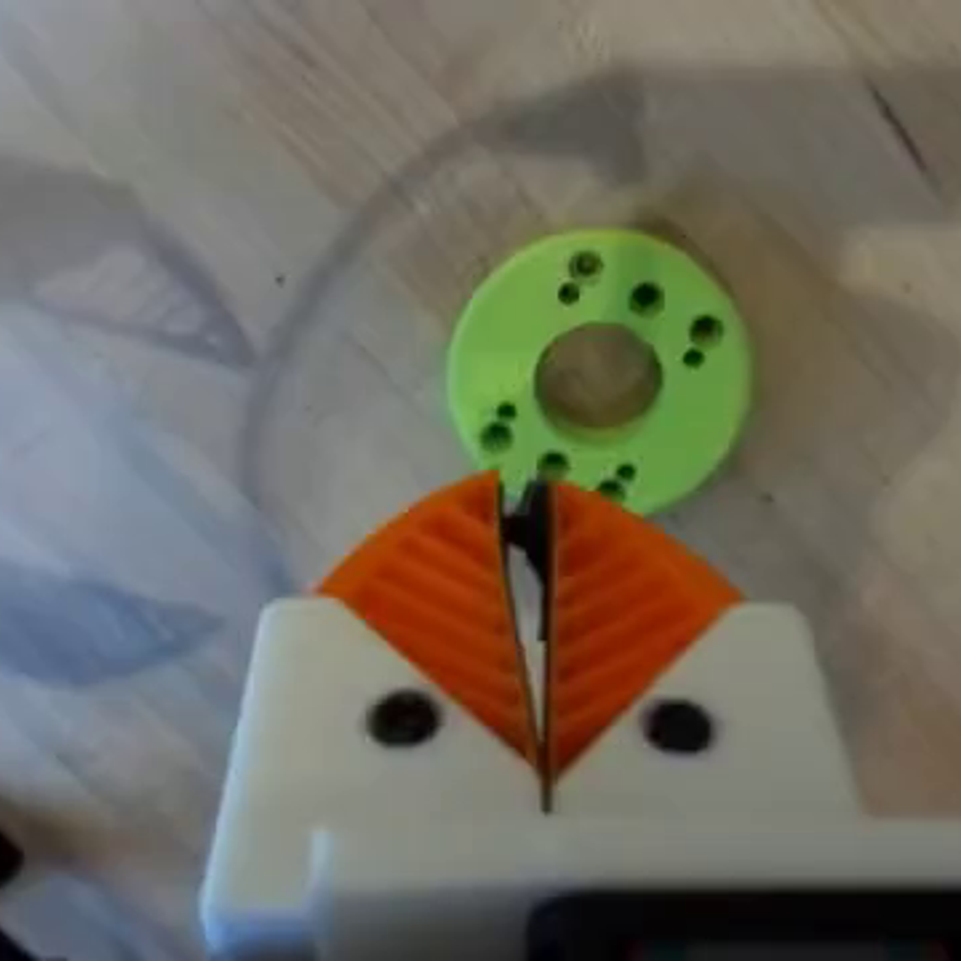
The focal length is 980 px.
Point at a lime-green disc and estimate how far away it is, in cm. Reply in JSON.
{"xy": [596, 276], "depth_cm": 27.5}
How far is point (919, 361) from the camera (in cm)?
29.2
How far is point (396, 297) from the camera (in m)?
0.297
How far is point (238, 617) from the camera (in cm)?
34.2
